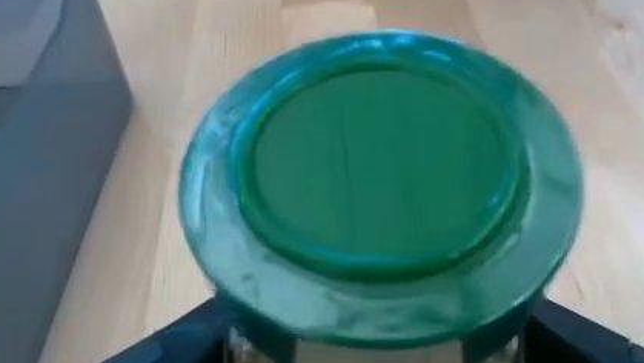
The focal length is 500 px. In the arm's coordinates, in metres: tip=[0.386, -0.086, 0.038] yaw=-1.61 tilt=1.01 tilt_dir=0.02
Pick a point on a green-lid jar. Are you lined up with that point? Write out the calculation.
Green-lid jar: at (381, 233)
Going straight down, the gripper lands at: (376, 301)
Offset right in the picture ~ 0.001 m
Offset up in the picture ~ -0.021 m (as if seen from straight overhead; perspective puts the point's pixel above the landing spot)
Picture right, in the arm's axes = (cos(yaw), sin(yaw)) = (cos(-1.61), sin(-1.61)) = (-0.039, -0.999)
Picture up, in the arm's axes = (-sin(yaw), cos(yaw)) = (0.999, -0.039)
Move = offset right * picture right + offset up * picture up = 0.001 * (-0.039, -0.999) + (-0.021) * (0.999, -0.039) = (-0.021, 0.000) m
Target = tip + move = (0.386, -0.086) + (-0.021, 0.000) = (0.365, -0.086) m
Length of the move = sqrt((-0.021)**2 + 0.000**2) = 0.021 m
Lined up (within 0.02 m)? 0.021 >= 0.02, so no
